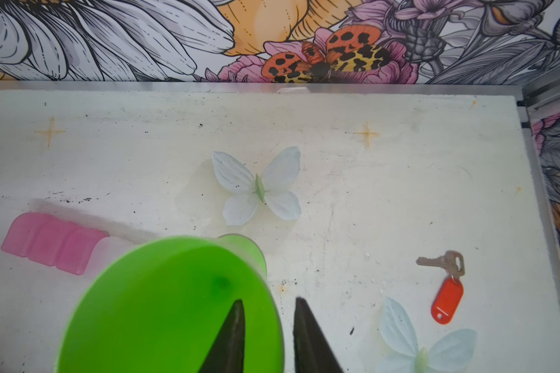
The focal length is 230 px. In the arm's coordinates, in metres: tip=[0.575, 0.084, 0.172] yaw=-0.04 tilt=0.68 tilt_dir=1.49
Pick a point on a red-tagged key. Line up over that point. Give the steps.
Red-tagged key: at (446, 286)
Going straight down, the gripper lands at: (266, 261)
Gap right in the picture: about 0.199 m
Gap up in the picture: about -0.022 m
Picture right, in the arm's axes = (cos(yaw), sin(yaw)) = (cos(-0.04), sin(-0.04)) = (0.999, -0.040)
Picture up, in the arm's axes = (-sin(yaw), cos(yaw)) = (0.040, 0.999)
Move = gap right * picture right + gap up * picture up = 0.199 * (0.999, -0.040) + (-0.022) * (0.040, 0.999) = (0.198, -0.030) m
New position = tip + move = (0.575, 0.084) + (0.198, -0.030) = (0.773, 0.054) m
Length of the move = sqrt(0.198^2 + (-0.030)^2) = 0.200 m
Lined up before the move (within 0.02 m)? 0.200 >= 0.02, so no
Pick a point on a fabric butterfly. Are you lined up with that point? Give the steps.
Fabric butterfly: at (256, 186)
Going straight down, the gripper lands at: (266, 261)
Gap right in the picture: about -0.012 m
Gap up in the picture: about 0.077 m
Picture right, in the arm's axes = (cos(yaw), sin(yaw)) = (cos(-0.04), sin(-0.04)) = (0.999, -0.040)
Picture up, in the arm's axes = (-sin(yaw), cos(yaw)) = (0.040, 0.999)
Move = gap right * picture right + gap up * picture up = -0.012 * (0.999, -0.040) + 0.077 * (0.040, 0.999) = (-0.009, 0.077) m
New position = tip + move = (0.575, 0.084) + (-0.009, 0.077) = (0.566, 0.161) m
Length of the move = sqrt((-0.009)^2 + 0.077^2) = 0.078 m
Lined up (within 0.02 m)? 0.078 >= 0.02, so no
